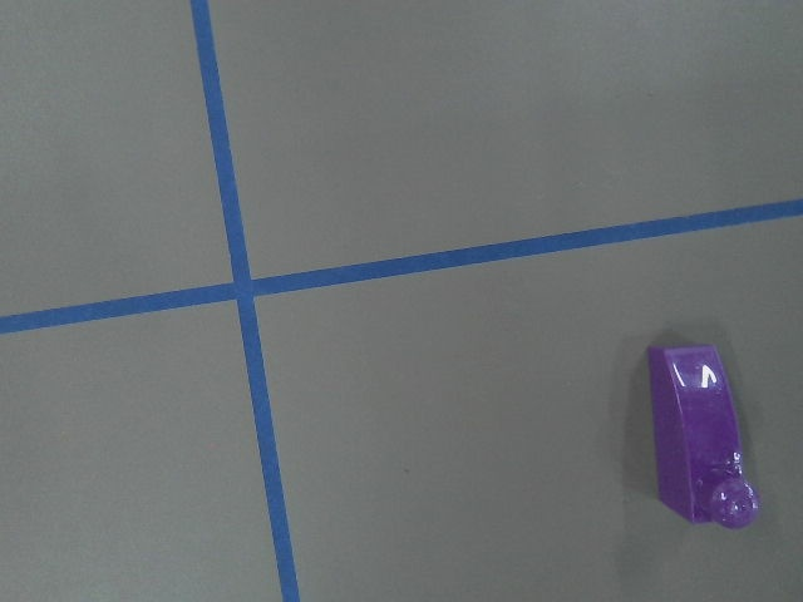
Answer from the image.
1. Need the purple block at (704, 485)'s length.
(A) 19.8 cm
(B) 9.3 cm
(B) 9.3 cm
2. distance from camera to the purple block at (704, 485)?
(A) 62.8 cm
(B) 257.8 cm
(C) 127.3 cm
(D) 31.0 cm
(D) 31.0 cm
